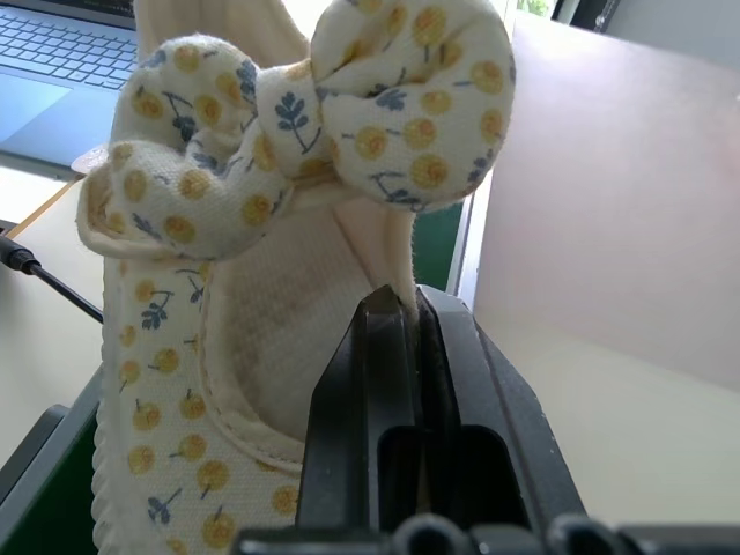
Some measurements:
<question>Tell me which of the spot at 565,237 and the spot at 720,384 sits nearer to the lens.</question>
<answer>The spot at 720,384</answer>
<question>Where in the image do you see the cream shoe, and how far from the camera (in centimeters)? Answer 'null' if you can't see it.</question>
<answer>289,174, 7.2 cm</answer>
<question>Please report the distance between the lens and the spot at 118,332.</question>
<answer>10.0 cm</answer>
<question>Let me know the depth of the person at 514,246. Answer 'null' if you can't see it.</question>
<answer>null</answer>
